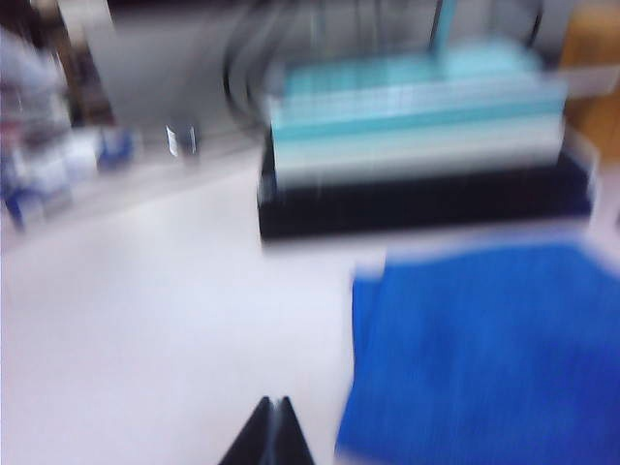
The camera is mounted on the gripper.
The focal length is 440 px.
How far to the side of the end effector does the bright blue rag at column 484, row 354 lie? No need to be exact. 4 inches right
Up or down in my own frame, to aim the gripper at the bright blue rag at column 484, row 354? down
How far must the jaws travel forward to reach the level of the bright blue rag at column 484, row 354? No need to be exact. 5 inches
